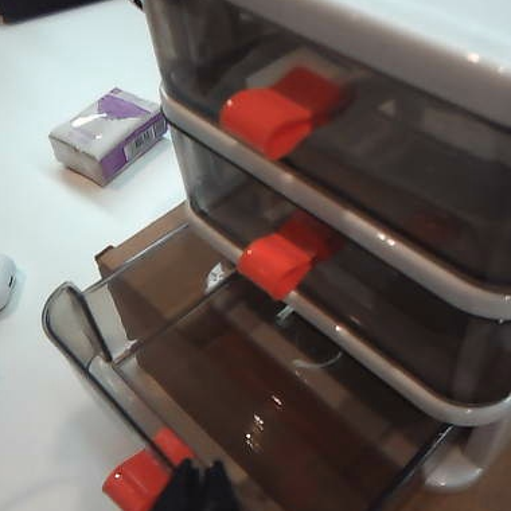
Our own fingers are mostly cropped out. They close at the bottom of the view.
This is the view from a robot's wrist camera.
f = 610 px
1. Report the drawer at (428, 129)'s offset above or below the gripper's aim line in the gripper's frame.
4.0 centimeters up
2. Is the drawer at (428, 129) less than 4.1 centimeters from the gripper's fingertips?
no
